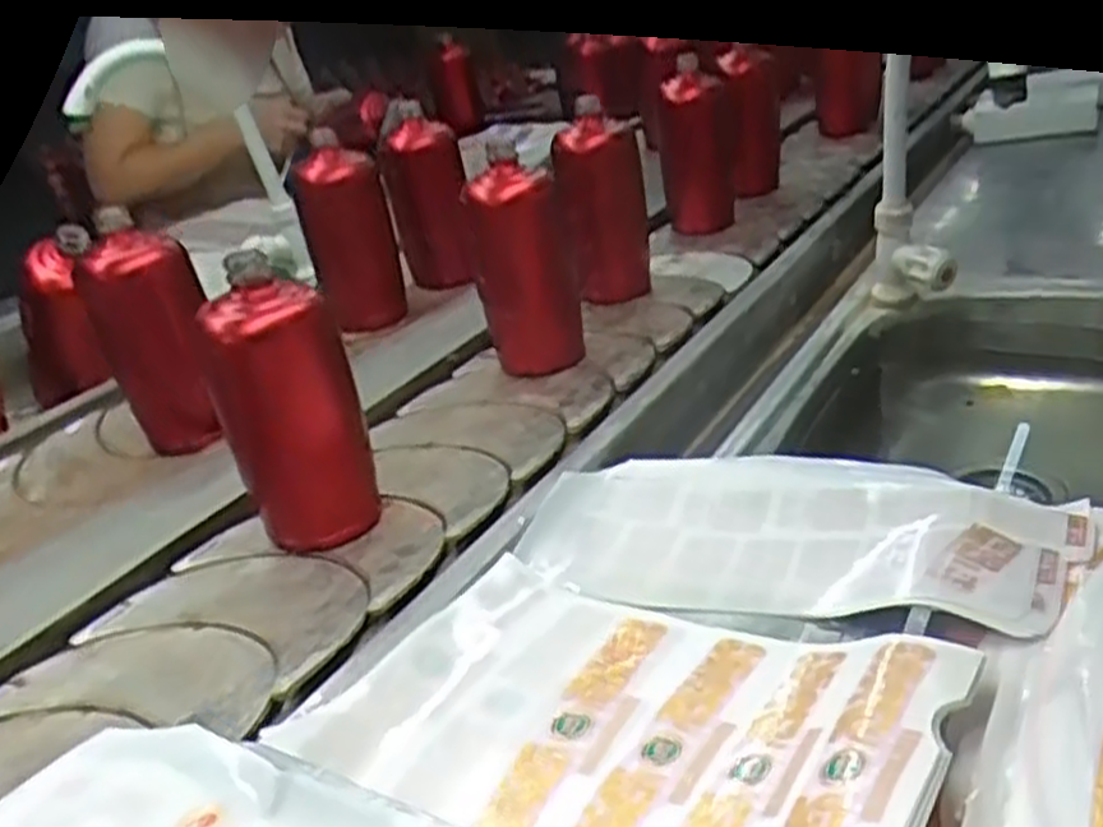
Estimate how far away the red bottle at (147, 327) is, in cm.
83.0
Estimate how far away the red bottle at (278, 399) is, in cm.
66.8
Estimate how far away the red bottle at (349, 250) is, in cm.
107.3
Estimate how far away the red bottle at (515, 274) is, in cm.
89.5
